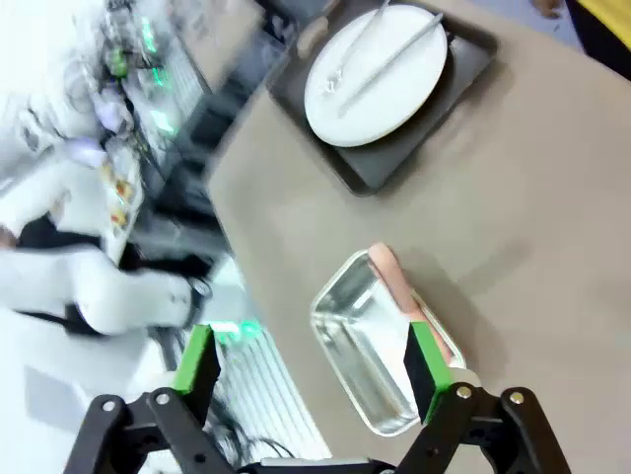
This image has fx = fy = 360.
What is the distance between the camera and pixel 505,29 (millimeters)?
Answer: About 376 mm
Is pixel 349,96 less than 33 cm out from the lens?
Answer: No
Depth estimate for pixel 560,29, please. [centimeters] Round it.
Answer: About 107 cm
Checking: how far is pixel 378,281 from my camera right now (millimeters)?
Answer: About 433 mm
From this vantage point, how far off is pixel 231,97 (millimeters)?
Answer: About 1532 mm
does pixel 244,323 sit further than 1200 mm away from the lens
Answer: No
